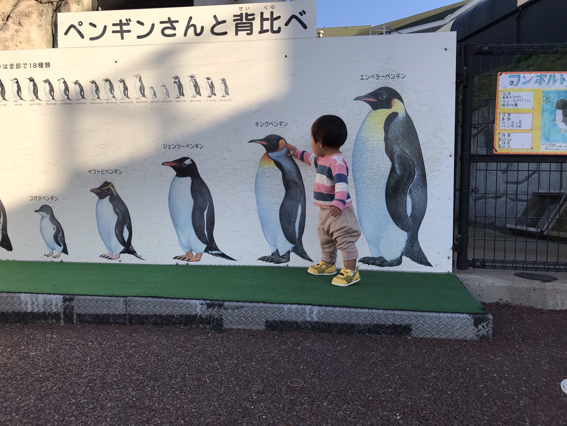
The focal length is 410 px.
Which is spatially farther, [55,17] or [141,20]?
[55,17]

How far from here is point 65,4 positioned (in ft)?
17.4

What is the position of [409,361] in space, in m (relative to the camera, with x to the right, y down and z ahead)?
(0.77, 0.91, 2.47)

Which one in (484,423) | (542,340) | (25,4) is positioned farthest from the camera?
(25,4)

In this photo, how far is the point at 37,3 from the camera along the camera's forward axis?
17.0 feet

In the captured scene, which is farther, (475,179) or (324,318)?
(475,179)

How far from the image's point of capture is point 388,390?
85.2 inches

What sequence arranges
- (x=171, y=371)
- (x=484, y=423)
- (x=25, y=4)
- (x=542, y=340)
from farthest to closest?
(x=25, y=4), (x=542, y=340), (x=171, y=371), (x=484, y=423)

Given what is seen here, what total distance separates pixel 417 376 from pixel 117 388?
167 cm

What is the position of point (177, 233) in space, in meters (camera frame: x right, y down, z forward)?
(-1.07, 0.21, 4.12)

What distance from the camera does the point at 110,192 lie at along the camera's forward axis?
4177 millimetres

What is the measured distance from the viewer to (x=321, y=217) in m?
3.55

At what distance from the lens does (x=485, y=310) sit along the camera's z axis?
2.80 meters

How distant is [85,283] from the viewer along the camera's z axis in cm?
344

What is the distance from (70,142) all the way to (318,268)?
2.86m

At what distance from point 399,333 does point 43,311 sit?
8.81 ft

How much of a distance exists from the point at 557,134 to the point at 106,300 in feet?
13.3

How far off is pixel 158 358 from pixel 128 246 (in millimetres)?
1934

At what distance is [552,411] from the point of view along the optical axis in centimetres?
198

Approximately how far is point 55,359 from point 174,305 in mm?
810

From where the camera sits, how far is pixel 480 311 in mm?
2761

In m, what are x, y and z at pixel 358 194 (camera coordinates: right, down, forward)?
(0.71, -0.18, 3.82)

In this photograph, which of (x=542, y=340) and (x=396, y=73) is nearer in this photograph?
(x=542, y=340)
